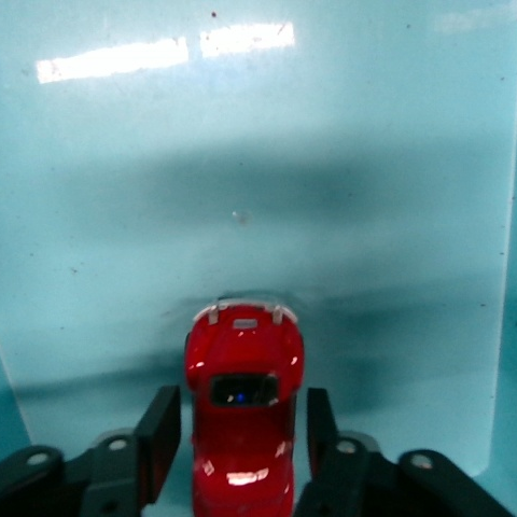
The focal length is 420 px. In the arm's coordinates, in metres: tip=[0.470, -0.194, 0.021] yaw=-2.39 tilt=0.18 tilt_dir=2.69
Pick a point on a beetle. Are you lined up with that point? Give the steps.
Beetle: pixel (242, 414)
Where the gripper would land: (245, 411)
Offset right in the image ≈ -0.001 m
Offset up in the image ≈ 0.012 m
Image right, in the arm's axes = (cos(yaw), sin(yaw)) = (cos(-2.39), sin(-2.39)) = (-0.731, -0.683)
Image up, in the arm's axes = (-sin(yaw), cos(yaw)) = (0.683, -0.731)
Move = offset right × image right + offset up × image up = -0.001 × (-0.731, -0.683) + 0.012 × (0.683, -0.731) = (0.009, -0.008) m
Target = tip + move = (0.470, -0.194) + (0.009, -0.008) = (0.479, -0.202) m
Distance to move = √(0.009² + (-0.008)²) = 0.012 m
Lined up (within 0.02 m)? 0.012 < 0.02, so yes
